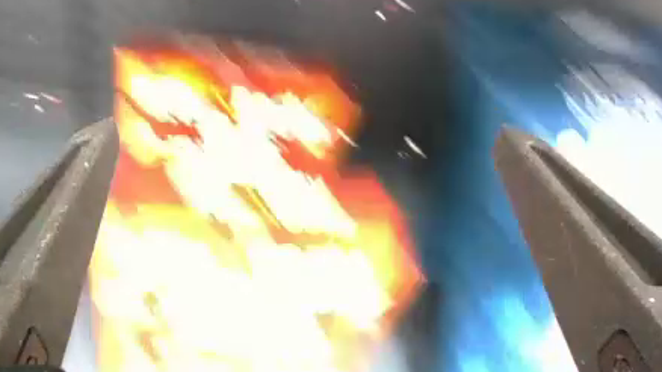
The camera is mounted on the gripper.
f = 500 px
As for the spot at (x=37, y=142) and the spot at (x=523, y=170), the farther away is the spot at (x=37, y=142).
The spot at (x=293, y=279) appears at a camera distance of 0.229 m.
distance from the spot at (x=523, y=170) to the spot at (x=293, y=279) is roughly 0.138 m
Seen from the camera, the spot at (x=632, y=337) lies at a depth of 0.082 m.
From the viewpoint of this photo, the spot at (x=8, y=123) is 0.429 m away.
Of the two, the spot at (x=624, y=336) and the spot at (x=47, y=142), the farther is the spot at (x=47, y=142).
